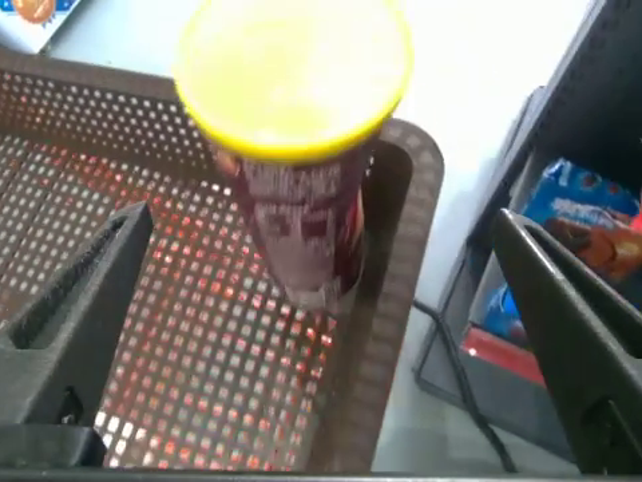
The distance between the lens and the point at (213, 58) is 13.1 cm.
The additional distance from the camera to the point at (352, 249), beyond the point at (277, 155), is 9.5 cm.
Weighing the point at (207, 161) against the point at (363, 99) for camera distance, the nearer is the point at (363, 99).
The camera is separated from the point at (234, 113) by 12.5 cm.
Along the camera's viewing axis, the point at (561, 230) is 56.9 cm out.
